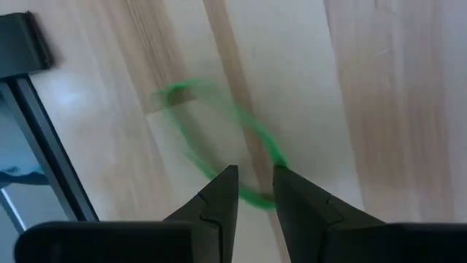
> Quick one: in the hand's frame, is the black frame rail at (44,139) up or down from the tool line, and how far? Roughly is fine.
Up: 7 mm
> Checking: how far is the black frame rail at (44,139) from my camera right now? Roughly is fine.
131 mm
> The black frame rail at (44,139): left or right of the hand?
Left
